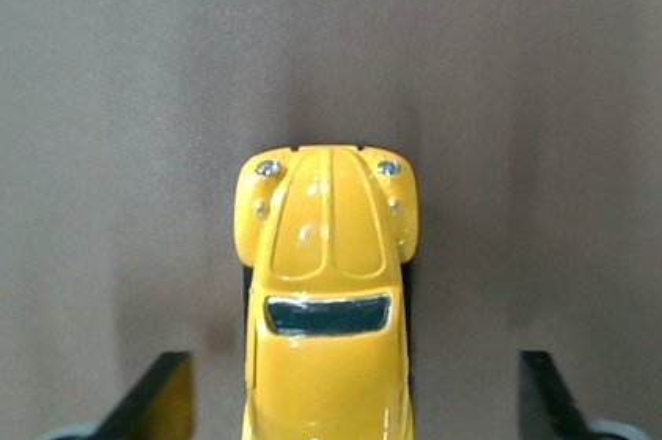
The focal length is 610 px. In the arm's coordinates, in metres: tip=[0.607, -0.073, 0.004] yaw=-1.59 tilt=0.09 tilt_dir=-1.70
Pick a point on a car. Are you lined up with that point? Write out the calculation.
Car: at (329, 329)
Going straight down, the gripper lands at: (356, 367)
Error right in the picture ~ -0.006 m
Error up in the picture ~ 0.020 m
Picture right, in the arm's axes = (cos(yaw), sin(yaw)) = (cos(-1.59), sin(-1.59)) = (-0.019, -1.000)
Picture up, in the arm's axes = (-sin(yaw), cos(yaw)) = (1.000, -0.019)
Move = error right * picture right + error up * picture up = -0.006 * (-0.019, -1.000) + 0.020 * (1.000, -0.019) = (0.020, 0.006) m
Target = tip + move = (0.607, -0.073) + (0.020, 0.006) = (0.627, -0.067) m
Length of the move = sqrt(0.020**2 + 0.006**2) = 0.021 m
Lined up (within 0.02 m)? 0.021 >= 0.02, so no
